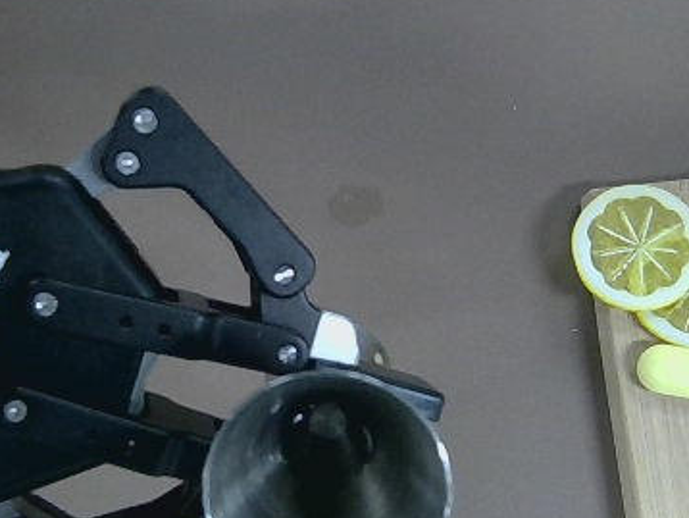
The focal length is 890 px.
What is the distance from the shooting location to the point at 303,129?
44.8cm

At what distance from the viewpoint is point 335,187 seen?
0.443 m

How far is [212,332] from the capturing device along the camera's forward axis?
182mm

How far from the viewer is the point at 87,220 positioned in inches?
6.98

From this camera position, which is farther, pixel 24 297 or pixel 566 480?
pixel 566 480

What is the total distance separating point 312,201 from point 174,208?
0.068 m

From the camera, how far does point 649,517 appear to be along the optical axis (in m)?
0.398

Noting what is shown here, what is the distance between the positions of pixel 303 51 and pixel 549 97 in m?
0.125

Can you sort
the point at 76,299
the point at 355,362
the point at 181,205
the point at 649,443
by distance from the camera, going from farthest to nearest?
the point at 181,205 → the point at 649,443 → the point at 355,362 → the point at 76,299

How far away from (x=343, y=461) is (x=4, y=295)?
0.267ft

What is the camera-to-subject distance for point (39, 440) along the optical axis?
17.5 cm

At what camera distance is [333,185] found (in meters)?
0.443

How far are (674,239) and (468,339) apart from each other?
4.04 inches

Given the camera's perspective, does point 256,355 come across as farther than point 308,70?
No

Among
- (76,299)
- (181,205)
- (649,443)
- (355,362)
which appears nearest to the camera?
(76,299)

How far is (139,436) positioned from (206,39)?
12.45 inches

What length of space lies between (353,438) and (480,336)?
0.238 meters

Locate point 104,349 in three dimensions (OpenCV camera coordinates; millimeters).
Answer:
(-49, 18, 177)

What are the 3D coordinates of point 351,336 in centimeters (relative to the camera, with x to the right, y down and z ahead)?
(0.1, 1.7, 19.6)

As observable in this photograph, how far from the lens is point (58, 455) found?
176mm

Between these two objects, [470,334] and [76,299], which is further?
[470,334]

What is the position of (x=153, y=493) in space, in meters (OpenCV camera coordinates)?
(-0.090, 0.111, 0.410)

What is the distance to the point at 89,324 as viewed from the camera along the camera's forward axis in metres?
0.175
